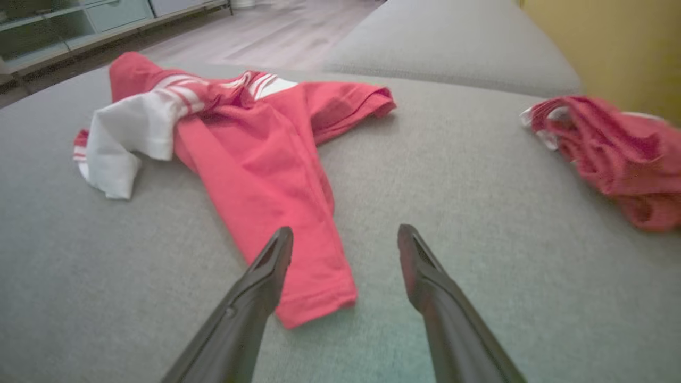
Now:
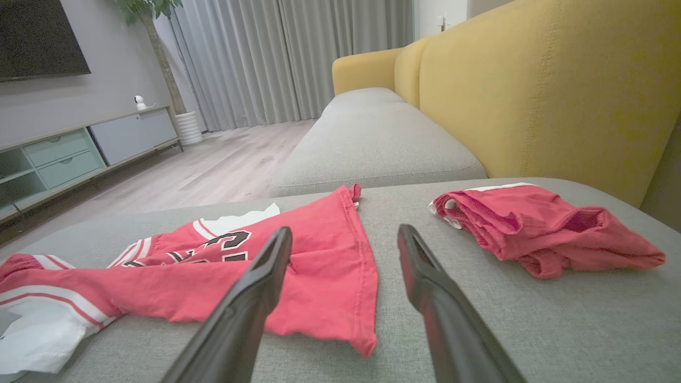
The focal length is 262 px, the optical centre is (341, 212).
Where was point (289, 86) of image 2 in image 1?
out of view
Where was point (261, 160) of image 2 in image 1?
[314, 41]
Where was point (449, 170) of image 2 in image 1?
[545, 88]
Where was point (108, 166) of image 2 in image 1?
[156, 17]
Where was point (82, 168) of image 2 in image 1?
[130, 15]
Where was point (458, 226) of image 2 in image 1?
[553, 146]
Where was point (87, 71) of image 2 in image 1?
out of view
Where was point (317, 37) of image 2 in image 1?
out of view
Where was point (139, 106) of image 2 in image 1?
out of view
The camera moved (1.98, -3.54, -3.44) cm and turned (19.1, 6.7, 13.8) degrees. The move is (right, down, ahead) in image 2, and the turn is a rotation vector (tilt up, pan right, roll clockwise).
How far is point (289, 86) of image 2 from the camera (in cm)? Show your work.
In image 1: out of view, so can't triangulate
Estimated depth ≈ 351.4 cm
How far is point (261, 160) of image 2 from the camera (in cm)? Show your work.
In image 1: (314, 41)
Lens distortion: small
Corrected for the turn = (314, 41) rotated by (-19.1, -6.7, -13.8) degrees = (262, 156)
Disparity in y = 156 − 160 = -4 px, too small to triangulate
Estimated depth ≈ 211.8 cm
